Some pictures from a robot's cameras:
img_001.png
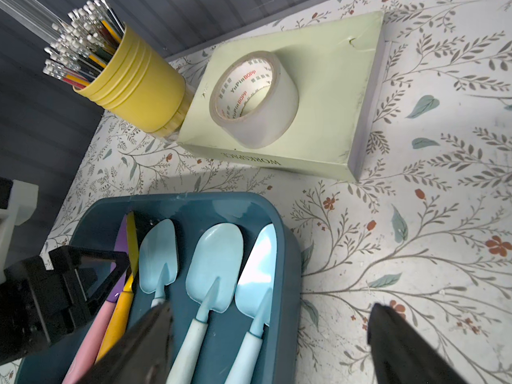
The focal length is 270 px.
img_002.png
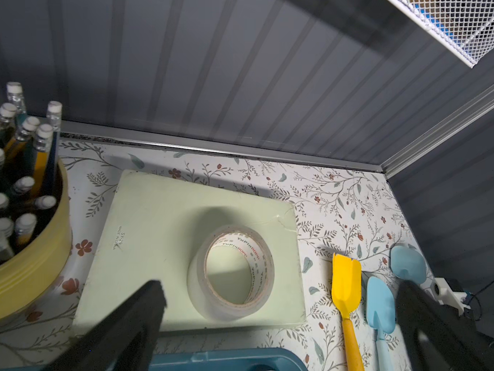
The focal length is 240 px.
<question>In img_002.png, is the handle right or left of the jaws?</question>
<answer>right</answer>
